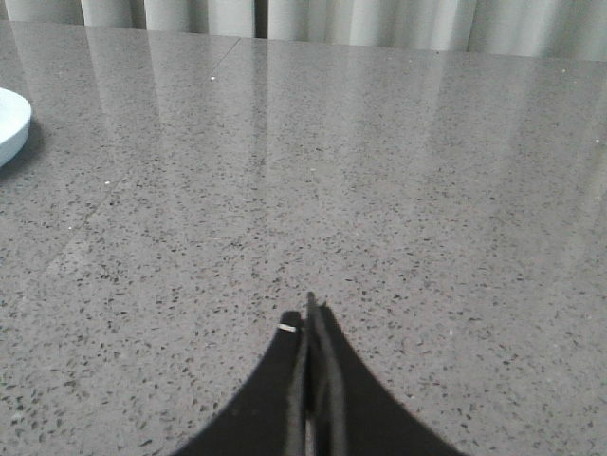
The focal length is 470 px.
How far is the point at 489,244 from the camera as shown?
10.06 inches

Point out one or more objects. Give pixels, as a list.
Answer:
- pale blue plate (10,124)

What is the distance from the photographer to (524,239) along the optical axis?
262mm

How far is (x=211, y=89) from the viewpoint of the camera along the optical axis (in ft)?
1.49

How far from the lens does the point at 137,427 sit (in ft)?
0.51

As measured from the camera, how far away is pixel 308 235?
0.835 feet

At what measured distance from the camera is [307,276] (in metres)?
0.22

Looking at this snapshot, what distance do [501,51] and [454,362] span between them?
60.7 centimetres

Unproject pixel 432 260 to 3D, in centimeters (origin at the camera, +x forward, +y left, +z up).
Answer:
(24.0, -6.8, -2.2)

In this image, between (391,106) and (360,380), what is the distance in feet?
1.29

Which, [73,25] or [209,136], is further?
[73,25]

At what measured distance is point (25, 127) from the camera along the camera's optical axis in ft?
1.01

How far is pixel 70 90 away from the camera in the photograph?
0.43 m

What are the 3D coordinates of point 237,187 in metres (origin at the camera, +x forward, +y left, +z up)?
(0.295, 0.040, 0.019)

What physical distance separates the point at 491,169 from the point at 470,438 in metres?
0.22

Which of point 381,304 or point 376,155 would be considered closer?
point 381,304

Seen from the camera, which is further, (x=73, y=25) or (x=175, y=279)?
(x=73, y=25)

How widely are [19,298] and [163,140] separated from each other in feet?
0.57
